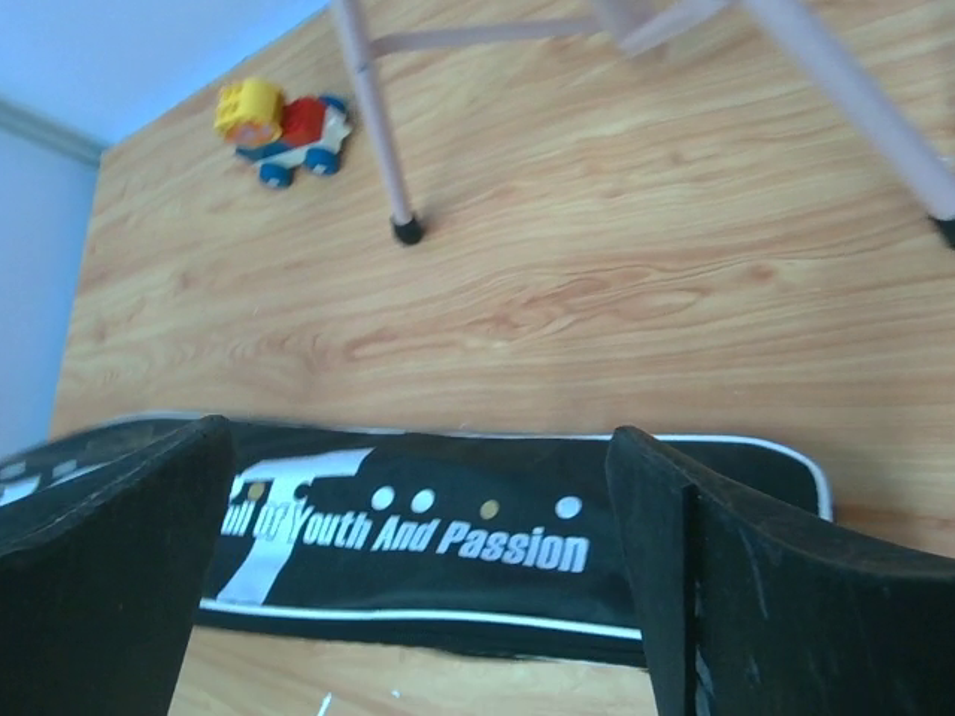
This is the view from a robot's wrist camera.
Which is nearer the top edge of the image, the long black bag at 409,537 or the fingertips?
The fingertips are closer to the top edge than the long black bag at 409,537.
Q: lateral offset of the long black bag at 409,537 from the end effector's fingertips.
It comes to 0.011 meters to the left.
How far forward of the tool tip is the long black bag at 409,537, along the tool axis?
The long black bag at 409,537 is 0.049 meters ahead.
